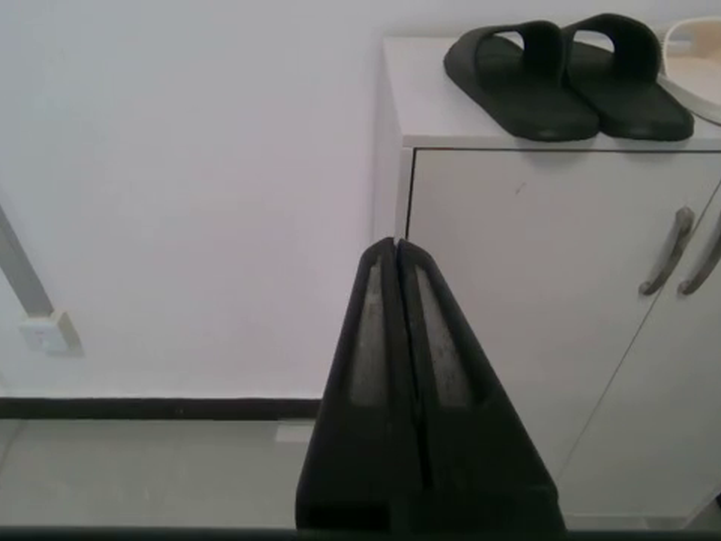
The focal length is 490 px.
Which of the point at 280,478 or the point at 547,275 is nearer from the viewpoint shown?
the point at 547,275

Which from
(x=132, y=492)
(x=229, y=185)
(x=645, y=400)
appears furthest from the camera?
(x=132, y=492)

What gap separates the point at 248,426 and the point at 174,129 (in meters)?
0.665

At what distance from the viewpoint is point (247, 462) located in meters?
1.012

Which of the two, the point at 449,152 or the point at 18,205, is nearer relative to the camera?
the point at 449,152

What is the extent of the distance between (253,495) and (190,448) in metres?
0.174

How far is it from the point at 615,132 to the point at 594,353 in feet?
0.893

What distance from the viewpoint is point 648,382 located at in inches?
23.24

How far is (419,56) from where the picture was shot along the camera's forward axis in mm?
544

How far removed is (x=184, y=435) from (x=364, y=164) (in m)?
0.724

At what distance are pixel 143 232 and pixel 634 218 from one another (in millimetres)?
687

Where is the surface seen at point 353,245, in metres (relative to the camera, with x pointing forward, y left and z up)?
(0.799, 0.014, 0.040)

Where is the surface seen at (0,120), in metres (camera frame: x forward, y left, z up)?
(0.663, 0.500, 0.207)

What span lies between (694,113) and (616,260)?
142 millimetres

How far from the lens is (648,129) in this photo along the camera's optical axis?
37.2cm

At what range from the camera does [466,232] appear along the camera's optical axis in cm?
42.7

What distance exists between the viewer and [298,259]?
0.819 metres

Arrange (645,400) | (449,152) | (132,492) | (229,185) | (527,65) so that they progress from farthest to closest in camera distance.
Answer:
(132,492) > (229,185) > (645,400) > (527,65) > (449,152)

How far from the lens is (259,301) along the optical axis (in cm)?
87.5

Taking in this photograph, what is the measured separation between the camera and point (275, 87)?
653mm

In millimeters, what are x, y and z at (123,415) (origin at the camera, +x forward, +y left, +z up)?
(1052, 523, -319)

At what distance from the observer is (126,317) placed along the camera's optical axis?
89.2 cm

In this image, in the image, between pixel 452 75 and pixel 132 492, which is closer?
pixel 452 75
